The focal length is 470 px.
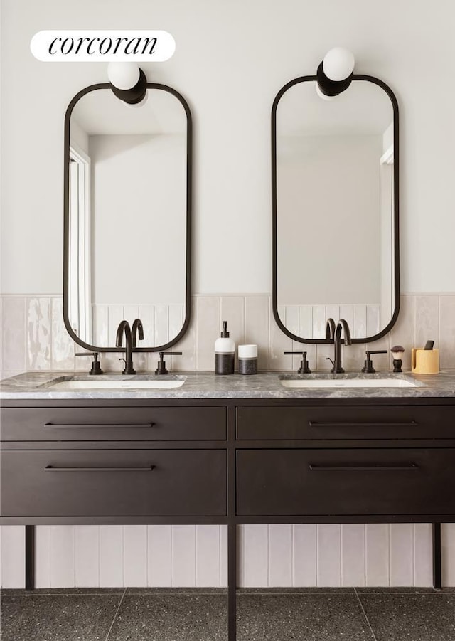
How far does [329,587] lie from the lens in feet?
6.61

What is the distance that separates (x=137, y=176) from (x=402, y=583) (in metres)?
2.09

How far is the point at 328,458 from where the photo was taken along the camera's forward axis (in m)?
1.54

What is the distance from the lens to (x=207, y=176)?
205 centimetres

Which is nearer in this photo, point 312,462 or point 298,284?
point 312,462

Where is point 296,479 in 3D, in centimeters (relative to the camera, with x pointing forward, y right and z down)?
(154, 23, 52)

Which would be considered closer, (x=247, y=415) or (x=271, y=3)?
(x=247, y=415)

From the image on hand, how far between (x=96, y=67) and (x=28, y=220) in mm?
737

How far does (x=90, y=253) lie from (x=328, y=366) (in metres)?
1.15

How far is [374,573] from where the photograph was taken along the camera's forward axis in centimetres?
202

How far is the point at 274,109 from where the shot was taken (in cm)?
202

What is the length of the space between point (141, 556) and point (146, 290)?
1.16 meters

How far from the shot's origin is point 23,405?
1.53 metres

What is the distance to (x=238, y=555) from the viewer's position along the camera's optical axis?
203 cm

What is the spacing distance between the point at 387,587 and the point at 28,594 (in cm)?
154

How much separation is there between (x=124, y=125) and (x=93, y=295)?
29.4 inches

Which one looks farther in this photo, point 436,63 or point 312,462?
point 436,63

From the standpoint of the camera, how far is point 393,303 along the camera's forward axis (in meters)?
2.04

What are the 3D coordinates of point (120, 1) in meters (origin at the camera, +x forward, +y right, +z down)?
(2.04, -0.47, -1.39)

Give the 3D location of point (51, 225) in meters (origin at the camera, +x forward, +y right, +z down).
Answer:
(2.05, -0.77, -0.42)

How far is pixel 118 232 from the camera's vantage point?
203 centimetres
